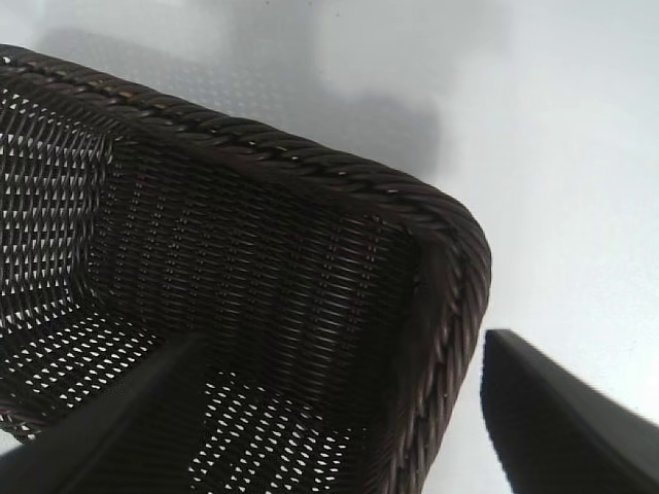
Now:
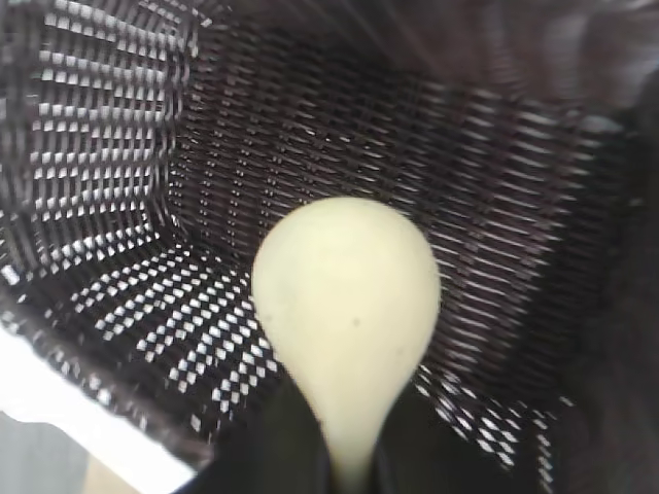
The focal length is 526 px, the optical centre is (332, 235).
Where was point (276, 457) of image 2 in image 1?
on the gripper
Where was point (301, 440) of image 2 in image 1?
on the gripper
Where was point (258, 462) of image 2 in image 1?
on the gripper
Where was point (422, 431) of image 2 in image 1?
on the gripper
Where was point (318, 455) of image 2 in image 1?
on the gripper
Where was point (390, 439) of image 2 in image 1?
on the gripper
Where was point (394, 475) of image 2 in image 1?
on the gripper
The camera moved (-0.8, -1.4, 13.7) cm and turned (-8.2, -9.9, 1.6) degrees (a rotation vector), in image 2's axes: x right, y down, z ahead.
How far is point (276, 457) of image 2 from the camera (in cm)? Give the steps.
In image 1: it moves with the camera, so can't triangulate
Estimated depth ≈ 7.1 cm
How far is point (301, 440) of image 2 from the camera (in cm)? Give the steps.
In image 1: it moves with the camera, so can't triangulate
Estimated depth ≈ 7.5 cm
